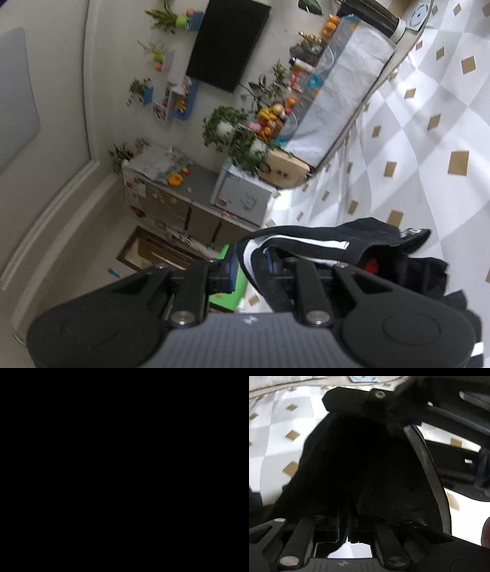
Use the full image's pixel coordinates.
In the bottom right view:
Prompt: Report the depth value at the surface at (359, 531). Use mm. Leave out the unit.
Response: 97

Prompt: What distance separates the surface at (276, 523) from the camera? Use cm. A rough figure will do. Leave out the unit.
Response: 9

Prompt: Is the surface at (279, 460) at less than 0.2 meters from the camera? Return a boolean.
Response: false

